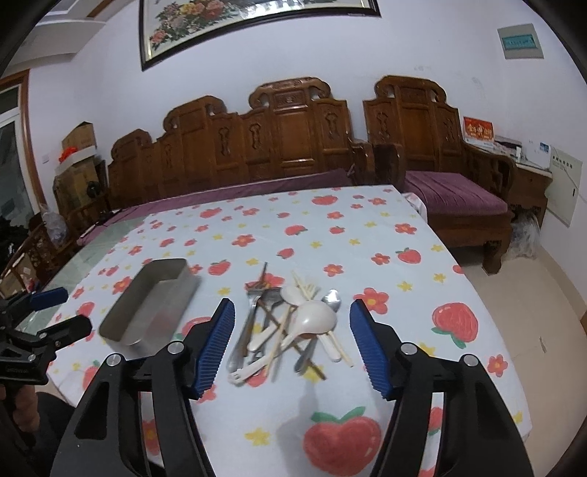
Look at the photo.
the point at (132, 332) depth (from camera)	0.31 metres.
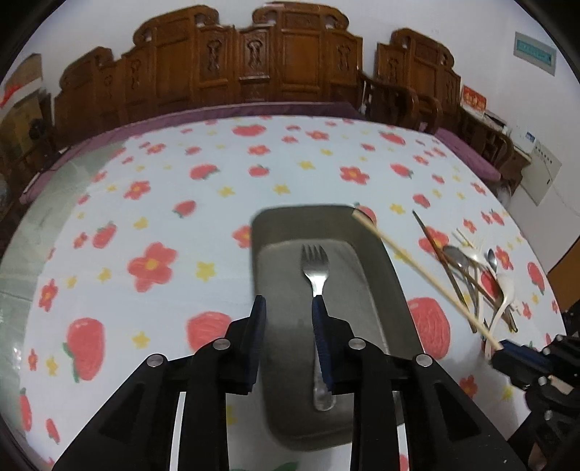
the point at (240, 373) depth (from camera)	0.07 metres.
